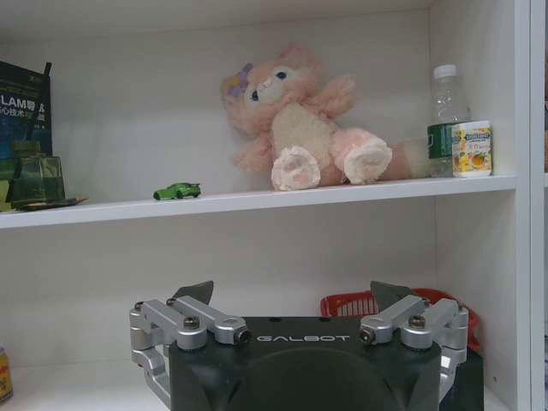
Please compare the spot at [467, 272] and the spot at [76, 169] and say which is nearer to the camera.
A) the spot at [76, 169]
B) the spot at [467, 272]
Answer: B
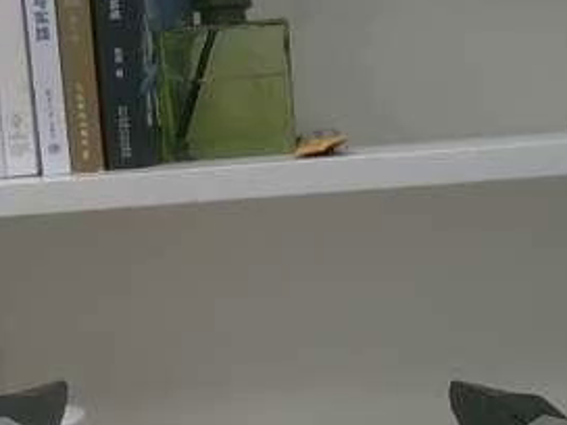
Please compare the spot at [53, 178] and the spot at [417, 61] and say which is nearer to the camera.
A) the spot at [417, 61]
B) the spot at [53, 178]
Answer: B
